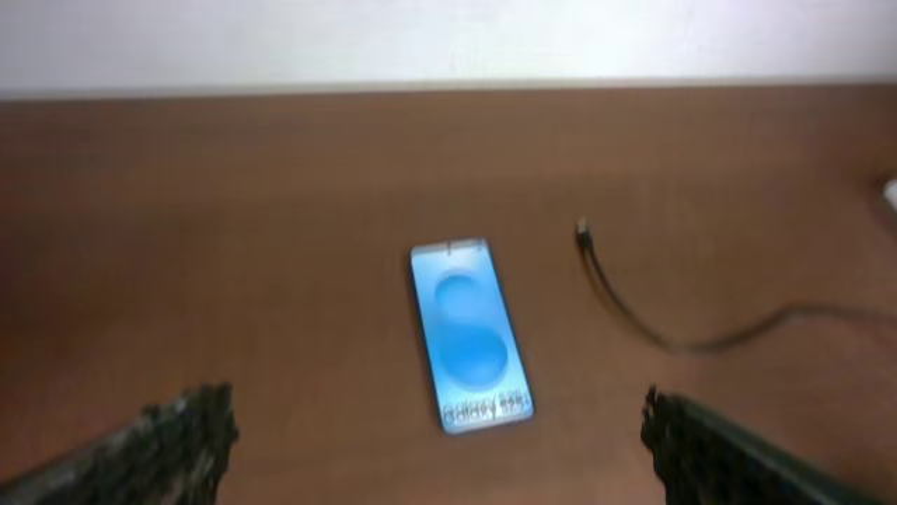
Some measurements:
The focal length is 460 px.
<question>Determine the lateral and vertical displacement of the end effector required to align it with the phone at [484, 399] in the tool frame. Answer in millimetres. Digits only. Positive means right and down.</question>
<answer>27, 182</answer>
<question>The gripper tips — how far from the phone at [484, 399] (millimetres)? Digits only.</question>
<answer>268</answer>
